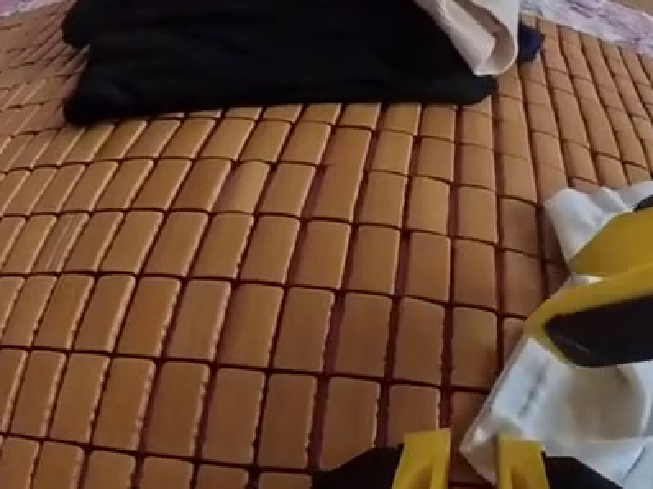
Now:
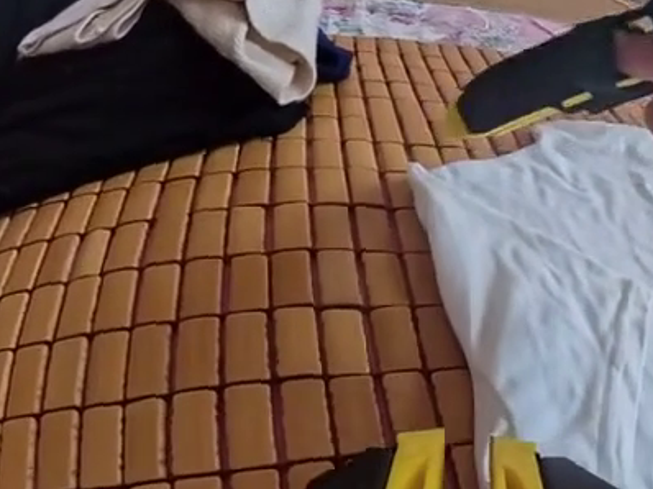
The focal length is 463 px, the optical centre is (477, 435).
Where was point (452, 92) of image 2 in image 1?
[633, 102]
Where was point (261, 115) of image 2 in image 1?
[449, 81]
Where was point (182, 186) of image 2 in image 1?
[357, 136]
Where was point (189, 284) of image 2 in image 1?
[360, 251]
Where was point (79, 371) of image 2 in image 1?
[217, 321]
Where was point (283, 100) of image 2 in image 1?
[479, 72]
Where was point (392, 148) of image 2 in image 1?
[579, 151]
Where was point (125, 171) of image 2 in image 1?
[291, 103]
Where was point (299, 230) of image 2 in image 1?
[485, 220]
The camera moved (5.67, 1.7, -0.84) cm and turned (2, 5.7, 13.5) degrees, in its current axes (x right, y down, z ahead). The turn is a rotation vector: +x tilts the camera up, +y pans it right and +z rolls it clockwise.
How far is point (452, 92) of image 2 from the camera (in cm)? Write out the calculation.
Same point in image 1: (633, 102)
Lens distortion: too large to triangulate
Depth ≈ 36.0 cm
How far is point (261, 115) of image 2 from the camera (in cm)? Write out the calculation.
Same point in image 1: (449, 81)
Lens distortion: too large to triangulate
Depth ≈ 25.3 cm
